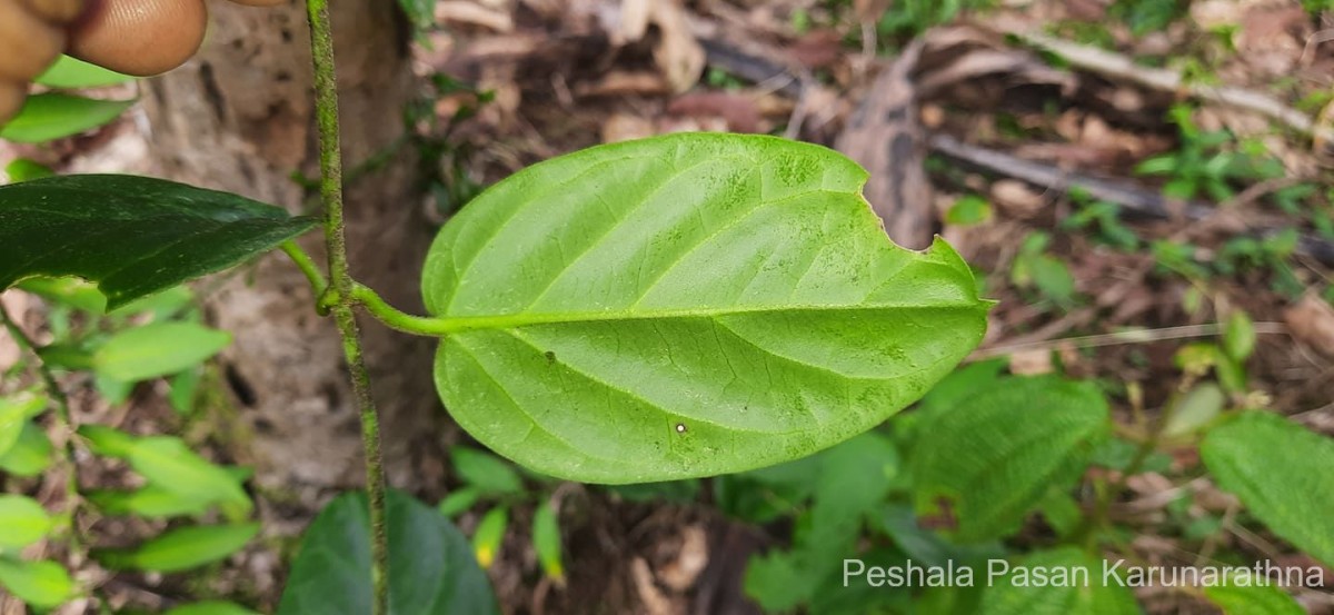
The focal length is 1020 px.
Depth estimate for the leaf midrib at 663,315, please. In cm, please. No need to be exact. 19 centimeters from the camera.
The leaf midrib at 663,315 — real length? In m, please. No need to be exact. Looks like 0.11 meters.
